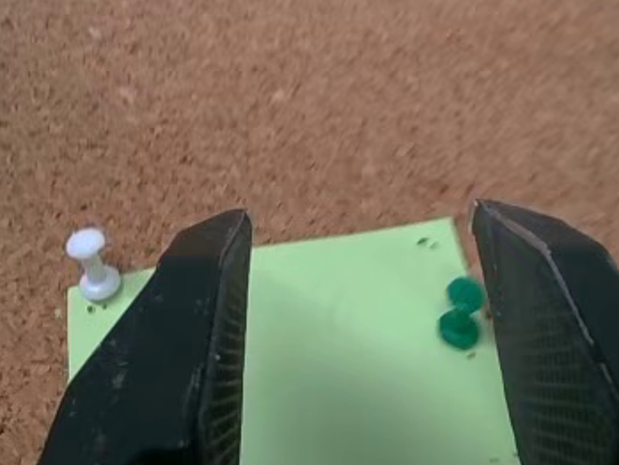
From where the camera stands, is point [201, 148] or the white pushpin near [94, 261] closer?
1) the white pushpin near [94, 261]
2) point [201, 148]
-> 1
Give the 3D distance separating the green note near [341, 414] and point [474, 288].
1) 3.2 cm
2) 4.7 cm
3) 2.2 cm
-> 1
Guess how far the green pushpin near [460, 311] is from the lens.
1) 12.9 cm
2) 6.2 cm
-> 1
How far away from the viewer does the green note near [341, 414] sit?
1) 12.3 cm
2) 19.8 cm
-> 1
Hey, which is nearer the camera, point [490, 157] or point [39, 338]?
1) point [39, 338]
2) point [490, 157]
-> 1
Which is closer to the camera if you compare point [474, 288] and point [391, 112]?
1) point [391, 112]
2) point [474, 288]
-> 2
